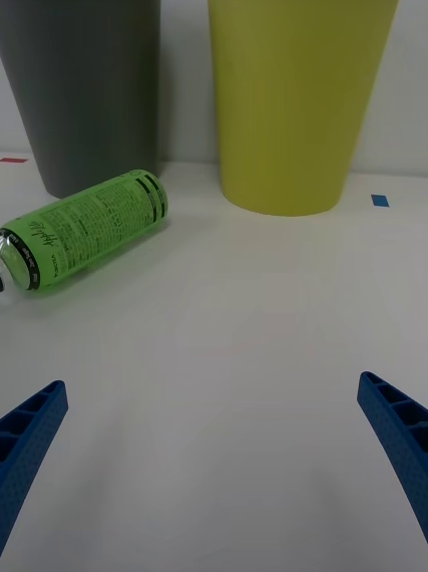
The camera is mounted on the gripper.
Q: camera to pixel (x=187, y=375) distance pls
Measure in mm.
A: Depth: 269 mm.
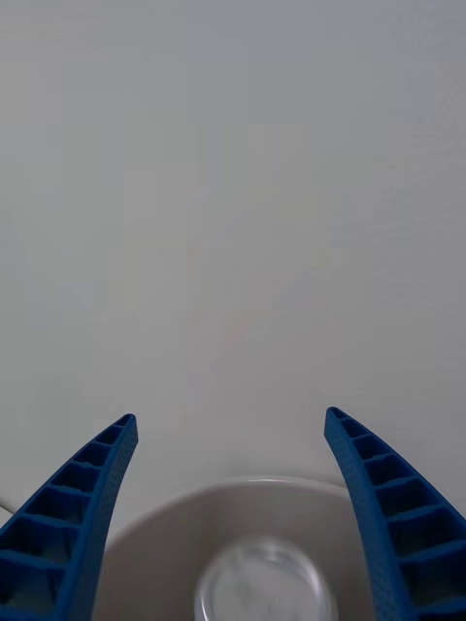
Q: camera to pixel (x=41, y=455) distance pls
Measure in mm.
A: Depth: 392 mm.
